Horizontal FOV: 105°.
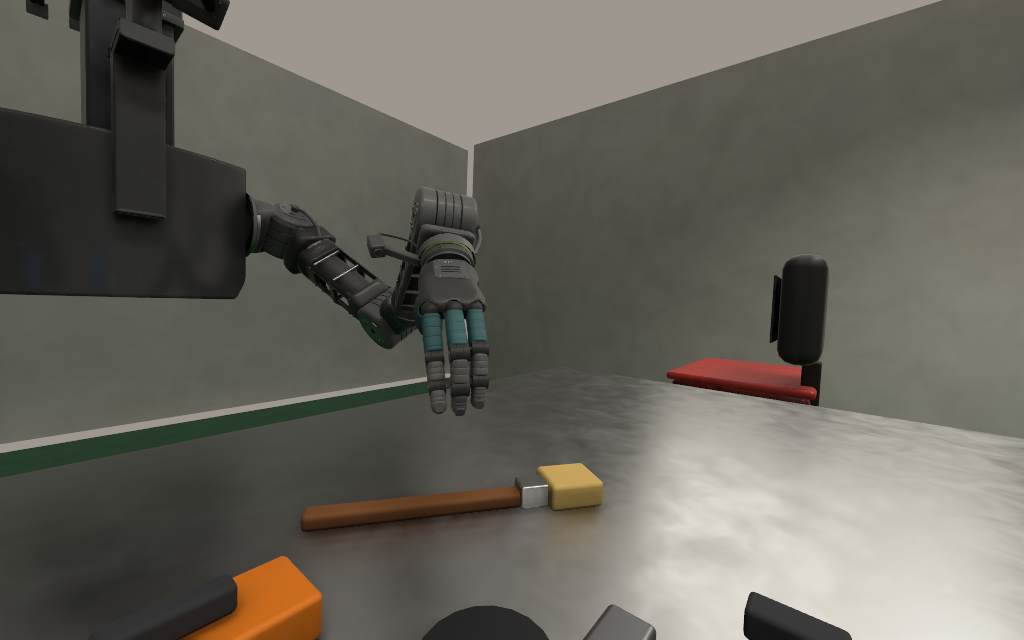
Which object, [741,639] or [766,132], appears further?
[766,132]

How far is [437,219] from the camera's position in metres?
0.46

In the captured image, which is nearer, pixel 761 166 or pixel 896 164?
pixel 896 164

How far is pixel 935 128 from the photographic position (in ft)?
8.78

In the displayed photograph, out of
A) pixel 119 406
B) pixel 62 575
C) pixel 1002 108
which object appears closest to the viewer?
pixel 62 575

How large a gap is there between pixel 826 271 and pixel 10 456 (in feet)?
14.79

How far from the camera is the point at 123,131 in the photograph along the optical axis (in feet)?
1.98

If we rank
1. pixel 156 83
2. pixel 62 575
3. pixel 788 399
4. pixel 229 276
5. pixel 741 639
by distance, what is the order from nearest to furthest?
pixel 741 639
pixel 62 575
pixel 156 83
pixel 229 276
pixel 788 399

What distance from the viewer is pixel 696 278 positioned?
11.965 ft

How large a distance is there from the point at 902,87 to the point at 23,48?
19.526 ft

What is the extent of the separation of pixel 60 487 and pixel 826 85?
4.40 meters

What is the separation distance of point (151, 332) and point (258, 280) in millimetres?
881

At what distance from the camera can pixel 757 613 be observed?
0.20 metres

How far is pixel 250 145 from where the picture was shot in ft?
11.72

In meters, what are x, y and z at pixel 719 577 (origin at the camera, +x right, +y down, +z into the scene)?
(0.169, 0.210, 0.321)

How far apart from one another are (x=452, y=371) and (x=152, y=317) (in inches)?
156.38

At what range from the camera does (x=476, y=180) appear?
17.752 feet

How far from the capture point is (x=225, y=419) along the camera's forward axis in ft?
10.66

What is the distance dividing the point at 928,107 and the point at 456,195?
3.90 m

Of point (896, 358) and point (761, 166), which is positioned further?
point (761, 166)

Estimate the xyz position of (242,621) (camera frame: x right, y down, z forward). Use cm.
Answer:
(-15.4, 17.3, 22.5)

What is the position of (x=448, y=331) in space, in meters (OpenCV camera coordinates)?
(-0.055, 0.010, 0.340)

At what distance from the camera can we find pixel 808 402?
167.5 cm
